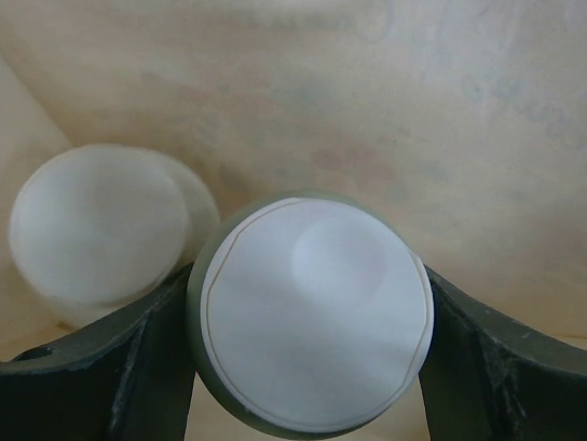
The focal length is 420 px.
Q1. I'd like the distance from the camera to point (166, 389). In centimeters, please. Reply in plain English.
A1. In this image, the depth of point (166, 389) is roughly 10.7 centimeters.

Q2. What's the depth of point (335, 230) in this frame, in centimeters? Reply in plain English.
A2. The z-distance from the camera to point (335, 230) is 8.9 centimeters.

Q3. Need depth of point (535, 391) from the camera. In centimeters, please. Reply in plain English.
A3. The camera is separated from point (535, 391) by 6.2 centimeters.

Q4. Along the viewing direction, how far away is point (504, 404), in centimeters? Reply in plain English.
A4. Relative to the camera, point (504, 404) sits at a depth of 7.3 centimeters.

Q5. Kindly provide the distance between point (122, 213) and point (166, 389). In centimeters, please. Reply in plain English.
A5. The direct distance between point (122, 213) and point (166, 389) works out to 4.9 centimeters.

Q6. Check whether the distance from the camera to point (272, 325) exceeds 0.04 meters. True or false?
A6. True

